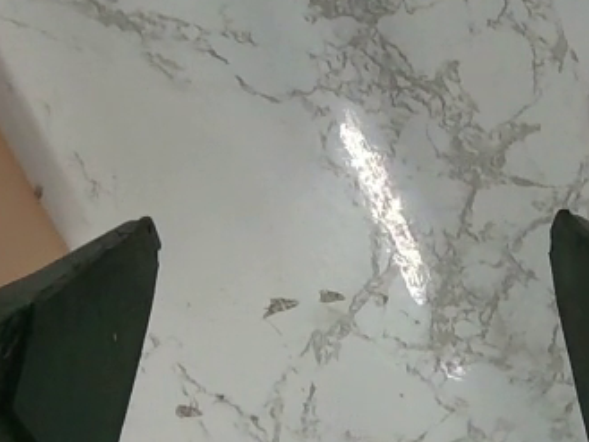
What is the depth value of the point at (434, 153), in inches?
9.4

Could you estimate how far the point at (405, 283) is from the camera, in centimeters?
25.7

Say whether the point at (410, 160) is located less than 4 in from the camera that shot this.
No.

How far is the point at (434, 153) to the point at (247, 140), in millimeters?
66

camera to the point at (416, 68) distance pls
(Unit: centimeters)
22.9

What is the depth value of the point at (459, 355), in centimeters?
26.2

